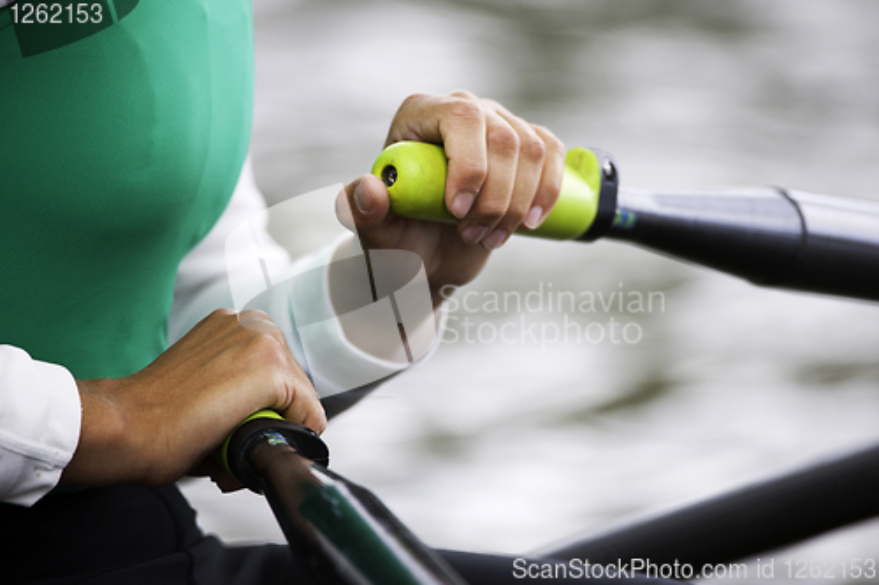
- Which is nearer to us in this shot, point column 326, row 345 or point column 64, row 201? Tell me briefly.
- Point column 64, row 201, I think.
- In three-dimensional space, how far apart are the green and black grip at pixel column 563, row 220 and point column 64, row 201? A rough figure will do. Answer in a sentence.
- My estimate is 29 cm.
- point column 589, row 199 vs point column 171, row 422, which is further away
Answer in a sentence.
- I'd go with point column 589, row 199.
